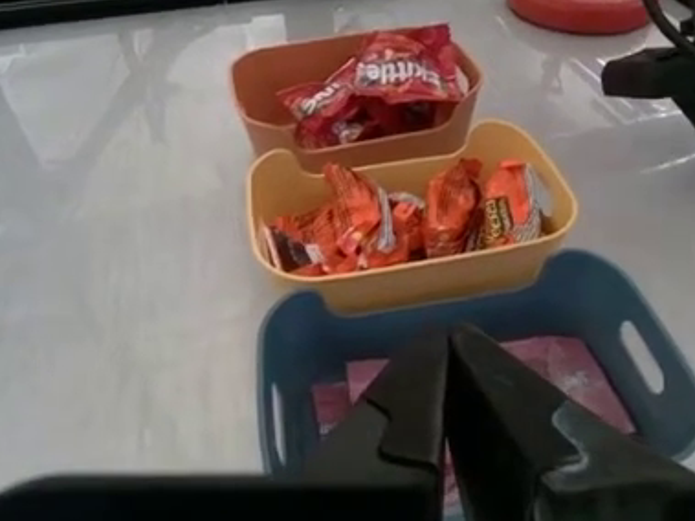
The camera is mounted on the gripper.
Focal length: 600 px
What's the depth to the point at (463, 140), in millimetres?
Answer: 363 millimetres.
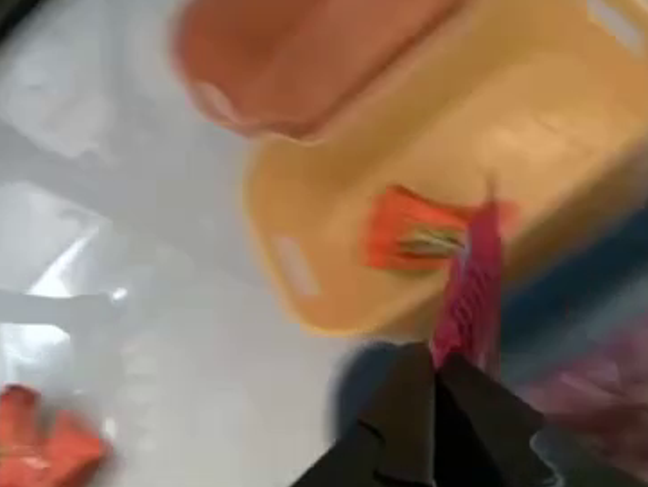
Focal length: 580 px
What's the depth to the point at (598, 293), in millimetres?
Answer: 201 millimetres.
